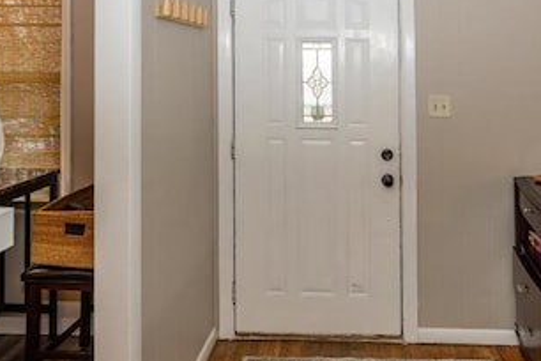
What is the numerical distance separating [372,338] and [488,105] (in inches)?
56.8

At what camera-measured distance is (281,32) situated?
370 centimetres

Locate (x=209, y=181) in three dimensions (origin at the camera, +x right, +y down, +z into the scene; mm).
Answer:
(-334, 7, 3595)

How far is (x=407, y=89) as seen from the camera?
12.0 feet

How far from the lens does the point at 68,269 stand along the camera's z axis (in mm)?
2820

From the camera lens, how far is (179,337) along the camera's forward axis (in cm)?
279

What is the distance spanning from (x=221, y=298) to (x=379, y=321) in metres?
0.90

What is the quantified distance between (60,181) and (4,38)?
826 millimetres

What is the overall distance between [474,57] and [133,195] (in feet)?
7.50

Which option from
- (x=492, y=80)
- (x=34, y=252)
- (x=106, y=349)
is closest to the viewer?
(x=106, y=349)

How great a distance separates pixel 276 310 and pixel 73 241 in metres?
1.39

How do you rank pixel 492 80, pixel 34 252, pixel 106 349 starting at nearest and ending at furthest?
pixel 106 349 → pixel 34 252 → pixel 492 80

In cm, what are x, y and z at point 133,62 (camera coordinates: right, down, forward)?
(-44, -37, 211)

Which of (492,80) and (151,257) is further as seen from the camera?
(492,80)

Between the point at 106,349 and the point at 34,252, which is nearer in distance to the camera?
the point at 106,349

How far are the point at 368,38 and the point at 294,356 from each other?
1.78 m

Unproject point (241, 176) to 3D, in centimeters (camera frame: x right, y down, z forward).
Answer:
(-17, -2, 374)

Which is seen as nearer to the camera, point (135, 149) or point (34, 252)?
point (135, 149)

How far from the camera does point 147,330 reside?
227 cm

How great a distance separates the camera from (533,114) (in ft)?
11.9

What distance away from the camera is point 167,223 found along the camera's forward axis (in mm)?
2570

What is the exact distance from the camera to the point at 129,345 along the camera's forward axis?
2086 mm

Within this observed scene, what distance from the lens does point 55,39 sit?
3.58m
